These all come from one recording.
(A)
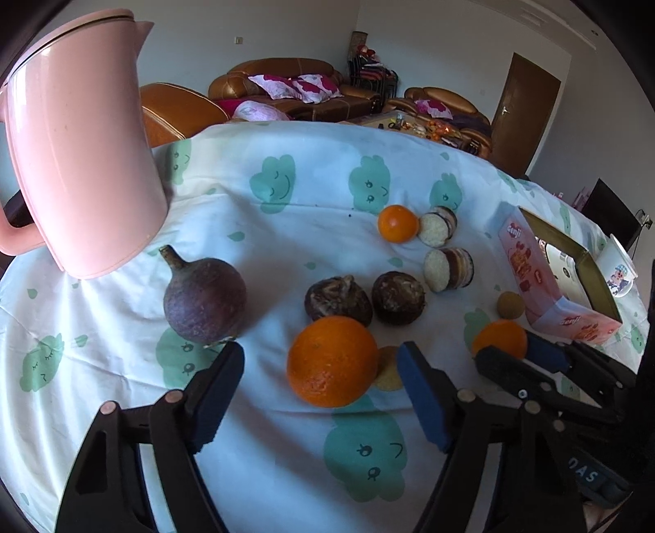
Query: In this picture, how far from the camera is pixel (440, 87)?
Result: 2.728m
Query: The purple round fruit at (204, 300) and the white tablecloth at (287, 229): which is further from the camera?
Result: The white tablecloth
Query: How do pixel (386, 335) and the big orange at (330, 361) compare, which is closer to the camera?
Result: The big orange at (330, 361)
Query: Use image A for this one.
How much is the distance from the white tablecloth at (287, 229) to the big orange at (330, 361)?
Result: 0.135m
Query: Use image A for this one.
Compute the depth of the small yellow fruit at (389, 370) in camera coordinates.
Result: 0.121m
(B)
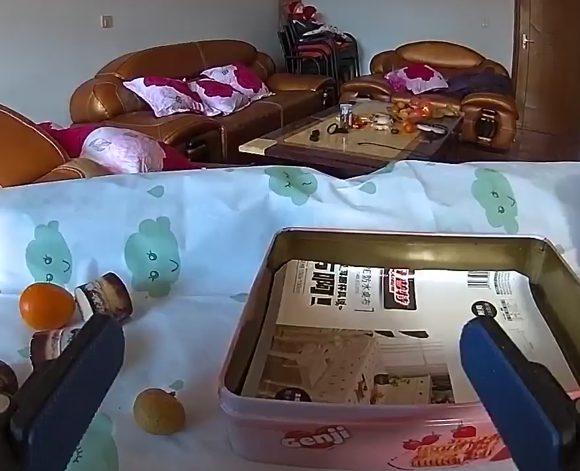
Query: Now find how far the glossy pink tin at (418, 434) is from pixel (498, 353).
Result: 0.088m
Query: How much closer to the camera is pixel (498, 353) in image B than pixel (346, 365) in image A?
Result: 0.022m
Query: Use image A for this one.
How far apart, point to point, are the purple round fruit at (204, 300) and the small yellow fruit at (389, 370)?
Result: 0.100m
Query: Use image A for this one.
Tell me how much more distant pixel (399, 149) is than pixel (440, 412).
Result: 0.172m
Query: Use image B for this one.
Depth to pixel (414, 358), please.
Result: 0.228m
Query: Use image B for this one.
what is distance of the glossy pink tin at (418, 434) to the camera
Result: 0.150m
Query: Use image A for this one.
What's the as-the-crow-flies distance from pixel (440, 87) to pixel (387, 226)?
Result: 4.323m
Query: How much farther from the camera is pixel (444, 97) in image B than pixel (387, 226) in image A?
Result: 2.791m
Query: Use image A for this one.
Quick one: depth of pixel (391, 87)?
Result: 2.984m
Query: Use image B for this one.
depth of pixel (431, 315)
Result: 0.260m
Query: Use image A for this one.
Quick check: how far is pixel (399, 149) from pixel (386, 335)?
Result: 0.198m
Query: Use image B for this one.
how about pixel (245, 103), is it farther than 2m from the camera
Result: Yes
